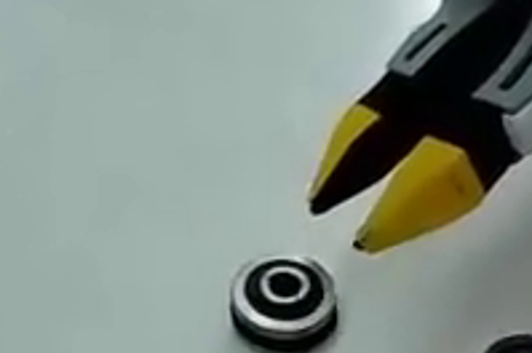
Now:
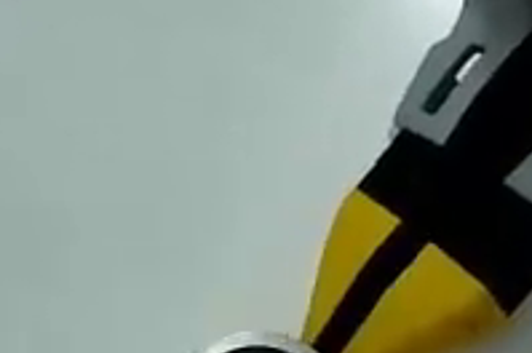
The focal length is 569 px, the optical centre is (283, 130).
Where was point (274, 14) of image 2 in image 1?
[294, 56]
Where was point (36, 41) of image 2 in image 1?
[109, 64]
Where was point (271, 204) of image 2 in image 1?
[290, 184]
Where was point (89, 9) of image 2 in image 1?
[150, 42]
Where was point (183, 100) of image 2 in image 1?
[228, 114]
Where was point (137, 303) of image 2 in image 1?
[201, 238]
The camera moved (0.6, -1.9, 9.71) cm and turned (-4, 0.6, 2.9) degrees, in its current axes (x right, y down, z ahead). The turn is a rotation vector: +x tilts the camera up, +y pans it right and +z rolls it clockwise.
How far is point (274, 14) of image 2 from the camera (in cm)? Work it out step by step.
In image 1: (294, 56)
Lens distortion: small
Corrected for the turn = (294, 56) rotated by (4, -0.6, -2.9) degrees = (283, 15)
Disparity in x = 283 - 274 = 9 px, too small to triangulate
Depth ≈ 31.7 cm
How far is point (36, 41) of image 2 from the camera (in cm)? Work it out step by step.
In image 1: (109, 64)
Lens distortion: too large to triangulate
Depth ≈ 29.7 cm
